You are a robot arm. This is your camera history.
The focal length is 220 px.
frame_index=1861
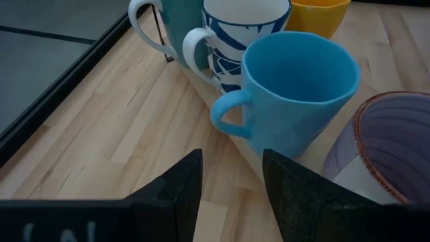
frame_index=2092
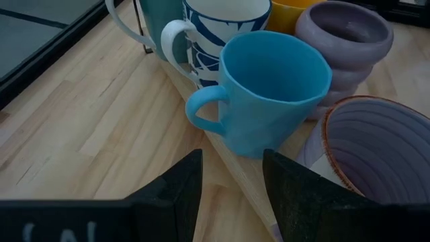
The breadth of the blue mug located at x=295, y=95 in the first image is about 7.6 cm.
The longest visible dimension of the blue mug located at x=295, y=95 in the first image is 11.7 cm.
